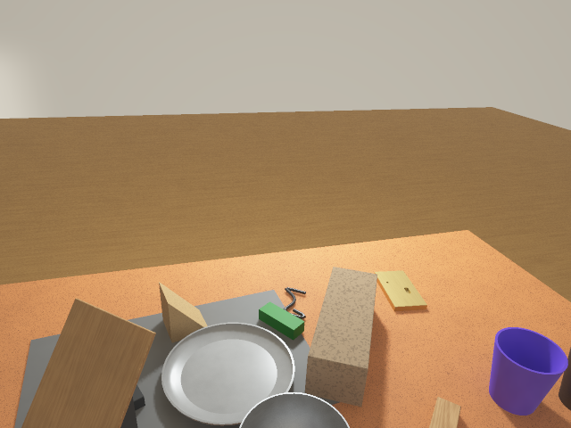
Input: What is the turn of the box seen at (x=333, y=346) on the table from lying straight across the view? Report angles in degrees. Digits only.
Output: 76
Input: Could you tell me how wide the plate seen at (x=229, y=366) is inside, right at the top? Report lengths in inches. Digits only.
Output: 6.9
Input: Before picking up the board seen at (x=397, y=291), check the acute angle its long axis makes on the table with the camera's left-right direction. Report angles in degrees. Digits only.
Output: 82
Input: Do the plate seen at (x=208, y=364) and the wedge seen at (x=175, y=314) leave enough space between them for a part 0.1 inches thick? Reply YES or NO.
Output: YES.
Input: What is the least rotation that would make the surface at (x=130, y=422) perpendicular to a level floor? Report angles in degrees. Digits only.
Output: 0
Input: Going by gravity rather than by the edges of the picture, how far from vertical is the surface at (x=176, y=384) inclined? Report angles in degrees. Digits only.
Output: 74
